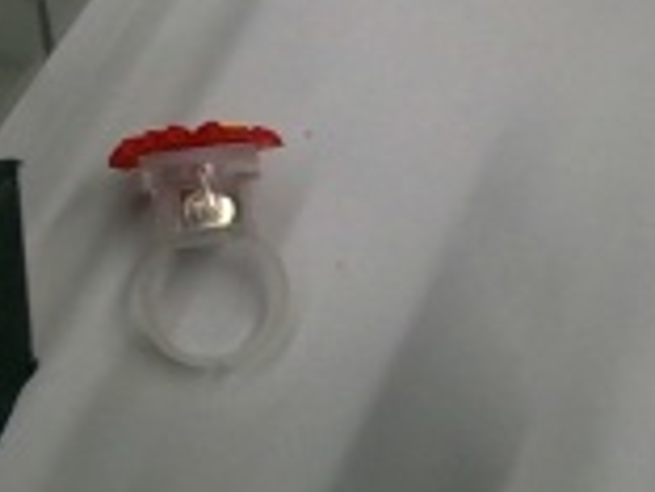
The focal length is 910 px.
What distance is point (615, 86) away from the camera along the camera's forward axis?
0.515 feet

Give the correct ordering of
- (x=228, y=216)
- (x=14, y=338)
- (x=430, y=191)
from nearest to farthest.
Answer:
(x=14, y=338) → (x=228, y=216) → (x=430, y=191)

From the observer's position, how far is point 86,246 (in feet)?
0.436

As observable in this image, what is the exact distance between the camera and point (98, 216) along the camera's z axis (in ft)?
0.442

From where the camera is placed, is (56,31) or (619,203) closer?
(56,31)

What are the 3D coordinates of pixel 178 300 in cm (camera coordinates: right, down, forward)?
(-2.2, 0.8, 13.3)

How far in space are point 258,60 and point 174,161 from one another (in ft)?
0.116

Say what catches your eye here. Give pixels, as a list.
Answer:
- ring (207, 237)

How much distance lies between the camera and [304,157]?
0.143 metres

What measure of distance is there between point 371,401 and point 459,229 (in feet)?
0.100

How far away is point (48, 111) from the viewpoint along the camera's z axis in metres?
0.139

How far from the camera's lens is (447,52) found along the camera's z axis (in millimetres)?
154

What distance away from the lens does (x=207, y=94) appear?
0.144 metres

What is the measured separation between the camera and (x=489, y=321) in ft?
0.458

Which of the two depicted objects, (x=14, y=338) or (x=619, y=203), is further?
(x=619, y=203)

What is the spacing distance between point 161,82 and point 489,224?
2.23 inches

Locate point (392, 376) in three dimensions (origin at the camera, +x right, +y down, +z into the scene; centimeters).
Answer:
(0.9, 1.8, 13.4)

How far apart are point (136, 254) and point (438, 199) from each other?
48 millimetres
